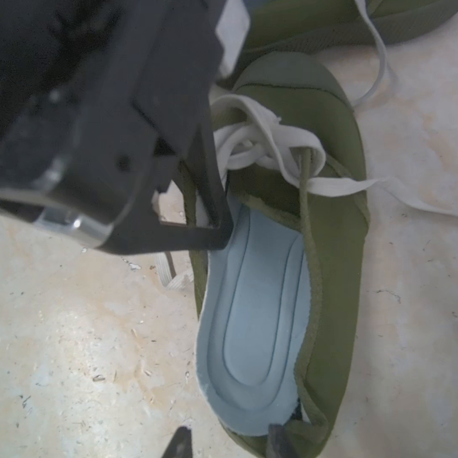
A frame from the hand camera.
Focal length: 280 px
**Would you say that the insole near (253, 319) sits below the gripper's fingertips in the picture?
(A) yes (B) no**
(B) no

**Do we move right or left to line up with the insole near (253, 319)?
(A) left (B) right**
(B) right

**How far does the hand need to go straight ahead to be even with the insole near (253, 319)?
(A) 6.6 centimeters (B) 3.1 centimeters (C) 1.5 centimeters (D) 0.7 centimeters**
(A) 6.6 centimeters

